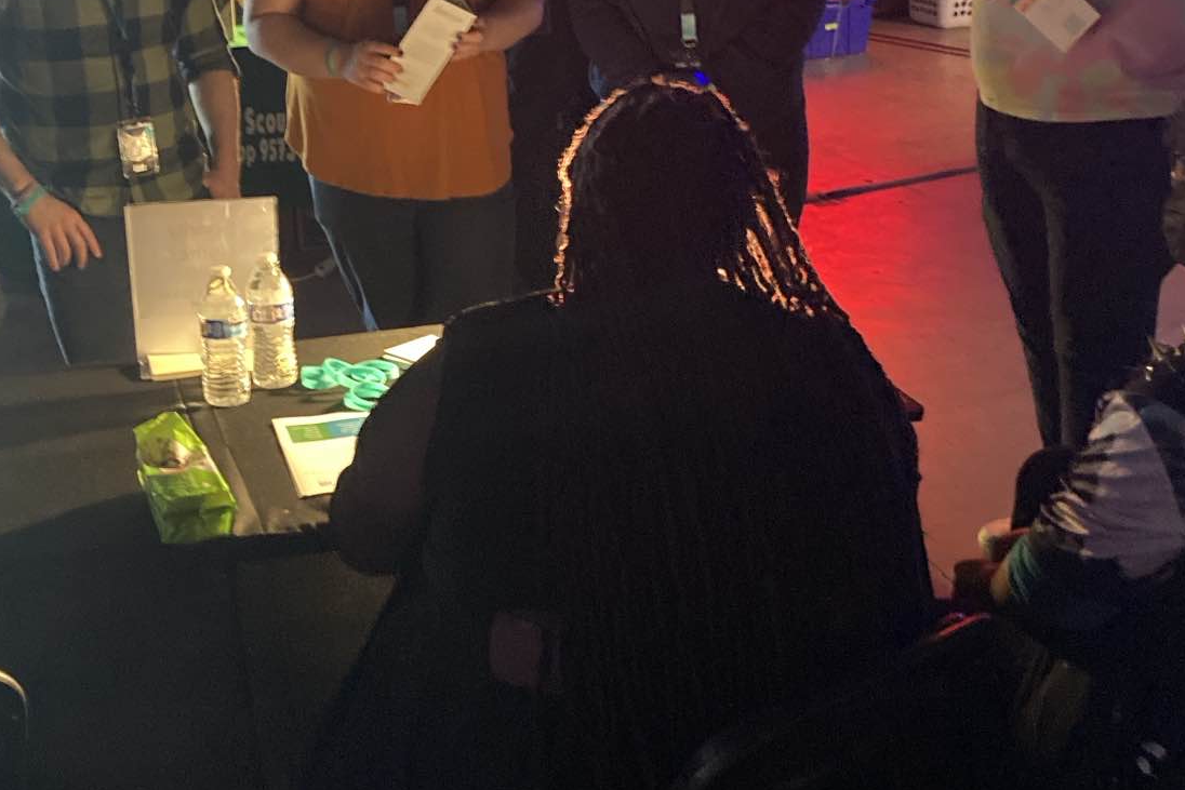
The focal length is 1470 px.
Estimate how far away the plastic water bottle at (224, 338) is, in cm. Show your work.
Edge pixels: (221, 267), (229, 408)
Actual size ≈ 18.5 cm
Size in pixels = sqrt((229 - 221)^2 + (408 - 267)^2) = 141 px
Depth = focal length * actual size / size in pixels = 1470 * 18.5 / 141 = 192.9 cm
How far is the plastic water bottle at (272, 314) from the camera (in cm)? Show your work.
Edge pixels: (267, 254), (278, 391)
Actual size ≈ 18.5 cm
Size in pixels = sqrt((278 - 267)^2 + (391 - 254)^2) = 137 px
Depth = focal length * actual size / size in pixels = 1470 * 18.5 / 137 = 198.5 cm
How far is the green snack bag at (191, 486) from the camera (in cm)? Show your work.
Edge pixels: (160, 413), (208, 542)
Actual size ≈ 15.1 cm
Size in pixels = sqrt((208 - 160)^2 + (542 - 413)^2) = 138 px
Depth = focal length * actual size / size in pixels = 1470 * 15.1 / 138 = 160.8 cm
